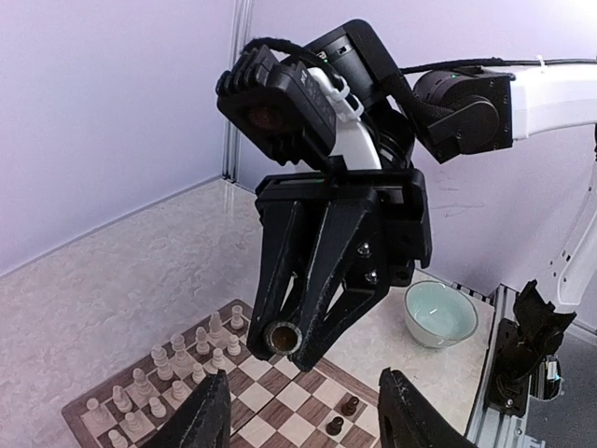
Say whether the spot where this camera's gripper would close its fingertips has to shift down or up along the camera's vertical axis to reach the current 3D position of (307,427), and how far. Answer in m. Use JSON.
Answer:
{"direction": "down", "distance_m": 0.165}

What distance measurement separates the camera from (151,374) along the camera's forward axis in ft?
1.075

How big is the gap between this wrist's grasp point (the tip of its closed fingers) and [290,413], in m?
0.273

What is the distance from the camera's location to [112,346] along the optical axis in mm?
371

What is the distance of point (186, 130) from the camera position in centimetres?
71.6

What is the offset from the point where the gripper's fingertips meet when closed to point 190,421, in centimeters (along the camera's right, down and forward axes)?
(-2.7, -0.4, -2.9)

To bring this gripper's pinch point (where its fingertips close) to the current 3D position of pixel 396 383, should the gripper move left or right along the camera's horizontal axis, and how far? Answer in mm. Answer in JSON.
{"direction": "right", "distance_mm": 26}

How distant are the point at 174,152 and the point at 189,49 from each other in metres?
0.238

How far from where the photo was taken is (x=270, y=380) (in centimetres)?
35.1

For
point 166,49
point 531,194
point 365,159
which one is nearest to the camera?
point 365,159

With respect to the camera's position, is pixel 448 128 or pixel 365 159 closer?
pixel 365 159

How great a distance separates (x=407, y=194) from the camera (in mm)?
158

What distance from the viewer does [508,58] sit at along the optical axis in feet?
1.423

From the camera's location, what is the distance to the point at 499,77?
0.189 meters

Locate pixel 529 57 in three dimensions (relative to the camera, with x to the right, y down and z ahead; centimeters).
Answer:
(38.7, -28.1, 41.1)

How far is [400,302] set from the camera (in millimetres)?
531

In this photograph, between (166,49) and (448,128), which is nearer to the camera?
(448,128)

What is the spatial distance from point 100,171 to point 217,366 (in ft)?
1.492

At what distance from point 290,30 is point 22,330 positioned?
2.513 feet

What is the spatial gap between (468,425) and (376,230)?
0.364 meters

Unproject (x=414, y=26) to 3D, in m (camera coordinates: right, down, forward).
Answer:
(0.211, -0.363, 0.506)

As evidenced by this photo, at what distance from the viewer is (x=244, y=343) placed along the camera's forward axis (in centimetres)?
39.2

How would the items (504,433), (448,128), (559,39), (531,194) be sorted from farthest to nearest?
(531,194) > (559,39) > (504,433) > (448,128)

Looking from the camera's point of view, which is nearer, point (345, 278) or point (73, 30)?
point (345, 278)

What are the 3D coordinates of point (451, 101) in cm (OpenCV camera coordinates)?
(11.0, -8.9, 21.1)

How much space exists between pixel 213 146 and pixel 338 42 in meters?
0.663

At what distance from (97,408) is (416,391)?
1.055 ft
